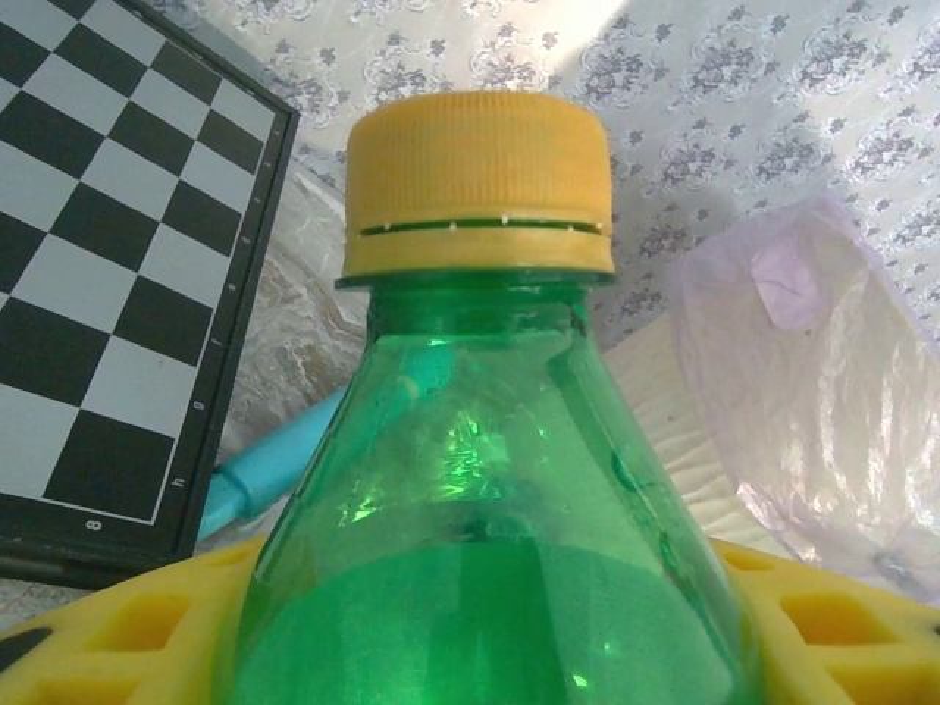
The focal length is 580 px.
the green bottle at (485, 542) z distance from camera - 0.052m
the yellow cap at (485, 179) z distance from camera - 0.054m
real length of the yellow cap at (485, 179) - 0.029m
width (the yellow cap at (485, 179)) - 0.017m
